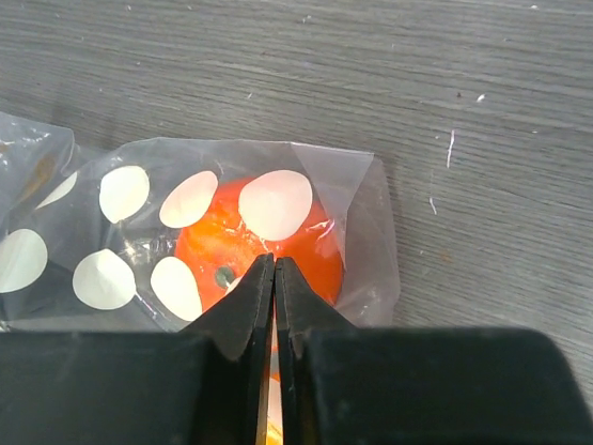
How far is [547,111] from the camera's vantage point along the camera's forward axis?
0.178m

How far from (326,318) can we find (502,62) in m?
0.154

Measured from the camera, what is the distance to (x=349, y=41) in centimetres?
20.5

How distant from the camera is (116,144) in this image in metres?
0.256

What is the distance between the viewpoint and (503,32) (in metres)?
0.182

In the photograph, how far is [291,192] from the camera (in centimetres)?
16.6

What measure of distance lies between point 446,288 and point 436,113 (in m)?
0.080

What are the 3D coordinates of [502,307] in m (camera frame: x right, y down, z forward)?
(0.090, 0.037, 0.187)

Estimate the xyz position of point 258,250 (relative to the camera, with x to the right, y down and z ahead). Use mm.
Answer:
(-15, 11, 160)

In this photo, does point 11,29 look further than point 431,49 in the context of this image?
Yes

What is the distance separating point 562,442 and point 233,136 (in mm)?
214

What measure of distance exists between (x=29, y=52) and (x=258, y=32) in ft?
0.576

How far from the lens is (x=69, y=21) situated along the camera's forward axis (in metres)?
0.265

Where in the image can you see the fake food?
(312, 258)

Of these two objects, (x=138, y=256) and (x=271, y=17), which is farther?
(x=271, y=17)

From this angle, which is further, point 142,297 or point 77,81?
point 77,81

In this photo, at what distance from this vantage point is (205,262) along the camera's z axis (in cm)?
16.6

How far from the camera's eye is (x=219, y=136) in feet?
0.758
